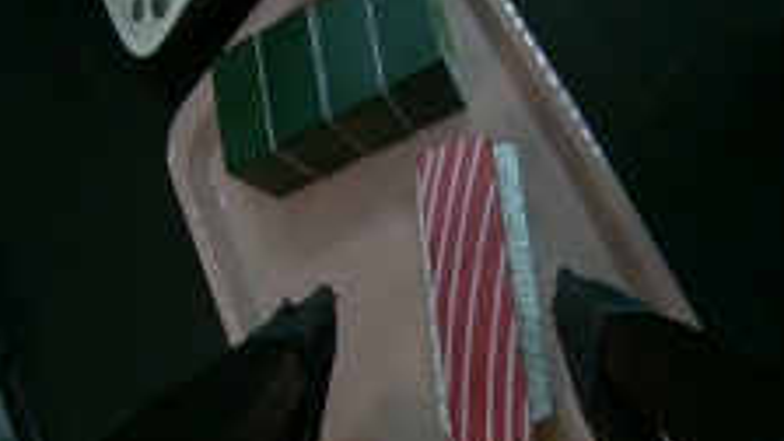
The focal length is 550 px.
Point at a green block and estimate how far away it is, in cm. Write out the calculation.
Pixel: (407, 19)
Edge pixels: (381, 42), (446, 30)
Size in pixels = √((446 - 381)² + (42 - 30)²) = 66 px
Real size ≈ 2.2 cm
Depth = focal length · real size / size in pixels = 550 · 2.2 / 66 = 18.3 cm
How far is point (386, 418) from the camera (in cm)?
20.9
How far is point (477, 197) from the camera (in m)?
0.18
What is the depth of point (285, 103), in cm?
19.1
